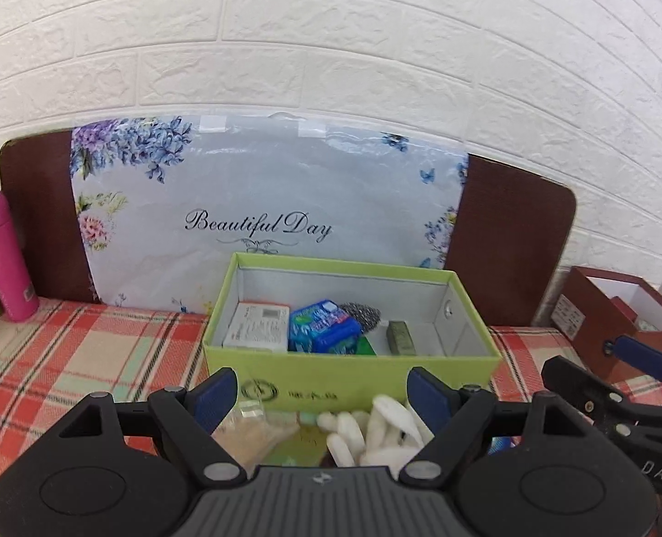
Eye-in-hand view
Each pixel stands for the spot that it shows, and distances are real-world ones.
straight-line distance the point at (536, 362) to the point at (339, 41): 48.9 cm
the point at (326, 422) distance from viewpoint: 29.2 cm
the point at (339, 41) camera range: 31.7 cm
the point at (536, 362) range from camera: 41.7 cm
the point at (576, 117) distance from lens: 36.6 cm
spatial distance the point at (131, 292) to the point at (576, 117): 68.7 cm
